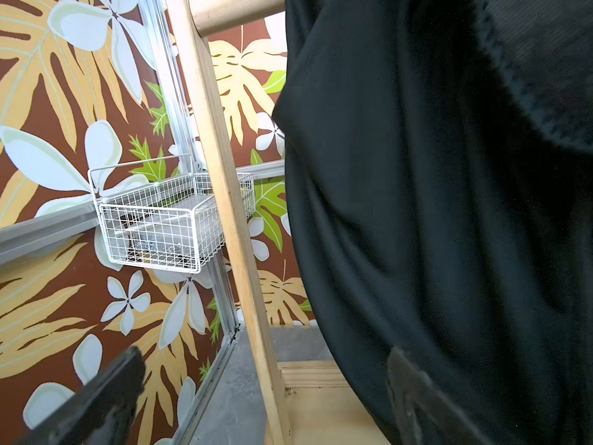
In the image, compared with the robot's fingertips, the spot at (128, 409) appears lower.
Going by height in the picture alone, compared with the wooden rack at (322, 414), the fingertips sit higher.
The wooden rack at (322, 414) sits 43.7 cm from the gripper's fingertips.
